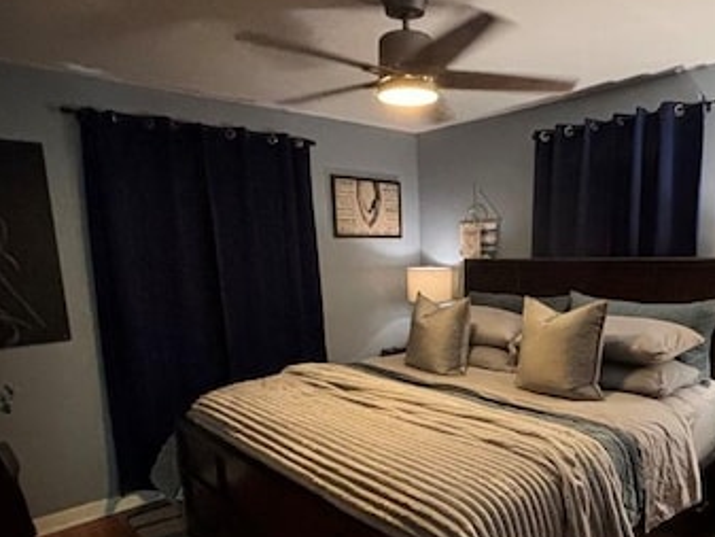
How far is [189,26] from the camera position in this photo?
2610mm

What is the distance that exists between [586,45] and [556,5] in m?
0.48

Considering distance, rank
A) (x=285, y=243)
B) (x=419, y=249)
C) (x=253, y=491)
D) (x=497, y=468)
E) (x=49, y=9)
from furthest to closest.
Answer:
1. (x=419, y=249)
2. (x=285, y=243)
3. (x=49, y=9)
4. (x=253, y=491)
5. (x=497, y=468)

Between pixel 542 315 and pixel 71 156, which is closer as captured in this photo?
pixel 542 315

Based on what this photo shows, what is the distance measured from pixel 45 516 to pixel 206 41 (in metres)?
2.56

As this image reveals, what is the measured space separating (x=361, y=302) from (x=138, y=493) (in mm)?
1951

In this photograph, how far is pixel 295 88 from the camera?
340 centimetres

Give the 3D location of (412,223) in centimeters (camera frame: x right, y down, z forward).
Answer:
(49, -33, 455)

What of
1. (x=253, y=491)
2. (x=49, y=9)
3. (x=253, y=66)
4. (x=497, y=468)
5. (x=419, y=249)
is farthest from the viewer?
(x=419, y=249)

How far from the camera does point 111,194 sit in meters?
3.31

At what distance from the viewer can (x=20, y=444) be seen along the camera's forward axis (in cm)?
307

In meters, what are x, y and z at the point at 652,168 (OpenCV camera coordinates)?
(1.63, -0.54, 2.88)

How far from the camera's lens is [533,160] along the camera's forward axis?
363 centimetres

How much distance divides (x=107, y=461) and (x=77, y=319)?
82 centimetres

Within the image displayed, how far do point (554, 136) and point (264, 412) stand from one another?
7.91 feet

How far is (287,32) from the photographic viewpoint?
2.60m

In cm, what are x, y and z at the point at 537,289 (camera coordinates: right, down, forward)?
(119, 14, 342)

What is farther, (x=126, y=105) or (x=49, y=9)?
(x=126, y=105)

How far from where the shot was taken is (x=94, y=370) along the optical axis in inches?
130

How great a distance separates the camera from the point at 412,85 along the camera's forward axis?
7.09 feet

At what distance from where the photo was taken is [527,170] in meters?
3.70

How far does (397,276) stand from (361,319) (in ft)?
1.54

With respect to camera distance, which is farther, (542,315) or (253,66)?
(253,66)
